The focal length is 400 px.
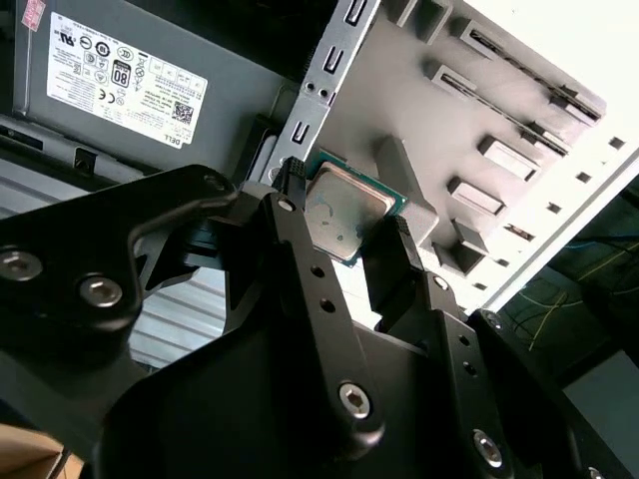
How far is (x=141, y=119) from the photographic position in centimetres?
21.3

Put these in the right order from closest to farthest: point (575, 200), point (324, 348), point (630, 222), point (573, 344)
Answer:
point (324, 348) → point (575, 200) → point (630, 222) → point (573, 344)

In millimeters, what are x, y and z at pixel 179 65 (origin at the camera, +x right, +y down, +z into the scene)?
(-70, -87, 198)

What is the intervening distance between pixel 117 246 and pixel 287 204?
0.05 meters

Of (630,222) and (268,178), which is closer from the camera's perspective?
(268,178)

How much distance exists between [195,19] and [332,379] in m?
0.22

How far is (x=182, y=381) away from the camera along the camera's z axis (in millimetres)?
61

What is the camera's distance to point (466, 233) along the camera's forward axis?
0.40 metres

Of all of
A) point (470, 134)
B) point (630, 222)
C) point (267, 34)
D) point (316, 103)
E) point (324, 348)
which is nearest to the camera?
point (324, 348)

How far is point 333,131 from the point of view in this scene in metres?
0.37

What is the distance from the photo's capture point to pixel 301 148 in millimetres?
204

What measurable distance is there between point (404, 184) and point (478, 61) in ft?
0.47

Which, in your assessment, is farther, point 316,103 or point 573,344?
point 573,344

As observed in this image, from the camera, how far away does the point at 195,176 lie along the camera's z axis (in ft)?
0.35

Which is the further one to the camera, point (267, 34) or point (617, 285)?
point (617, 285)

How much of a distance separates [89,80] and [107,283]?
183 mm

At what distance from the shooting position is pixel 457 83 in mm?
322

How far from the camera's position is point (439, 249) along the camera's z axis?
16.63 inches

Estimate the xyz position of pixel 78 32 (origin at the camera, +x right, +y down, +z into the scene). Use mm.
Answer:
(-117, -100, 190)

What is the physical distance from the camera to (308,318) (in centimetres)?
7.5

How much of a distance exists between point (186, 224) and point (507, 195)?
0.37 m

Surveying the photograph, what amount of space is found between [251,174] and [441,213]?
0.26 metres

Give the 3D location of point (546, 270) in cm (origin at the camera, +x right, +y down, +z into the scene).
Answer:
(84.5, 12.5, 145.2)
